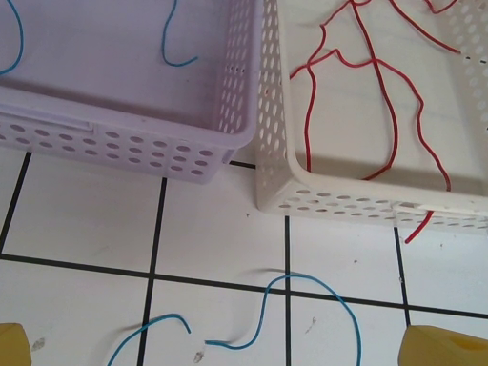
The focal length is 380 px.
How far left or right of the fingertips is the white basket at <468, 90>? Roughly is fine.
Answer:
27 cm right
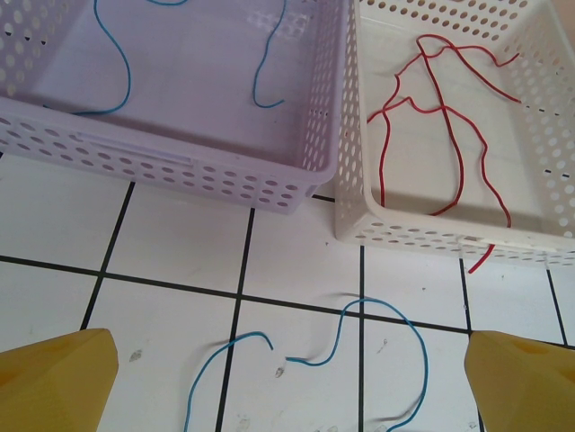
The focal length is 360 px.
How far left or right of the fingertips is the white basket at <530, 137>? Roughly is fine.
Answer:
28 cm right
